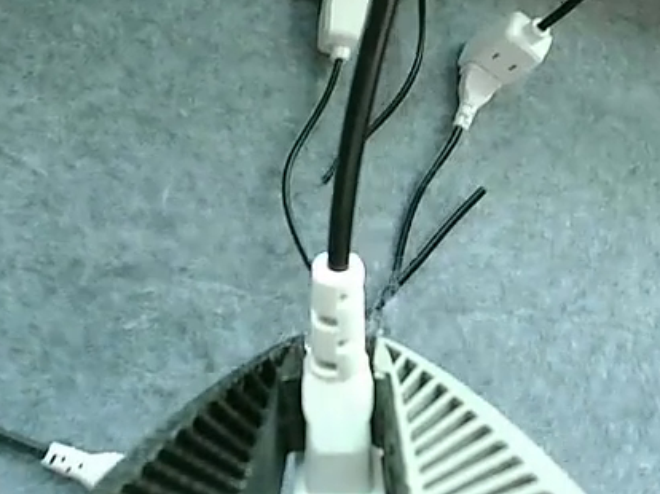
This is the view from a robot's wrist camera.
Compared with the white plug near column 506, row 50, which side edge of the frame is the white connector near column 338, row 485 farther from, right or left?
Right
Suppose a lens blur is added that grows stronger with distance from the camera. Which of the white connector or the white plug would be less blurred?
The white connector
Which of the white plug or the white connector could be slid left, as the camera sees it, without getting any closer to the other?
The white connector
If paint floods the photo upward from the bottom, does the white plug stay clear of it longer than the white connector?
Yes
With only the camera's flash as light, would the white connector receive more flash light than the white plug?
Yes
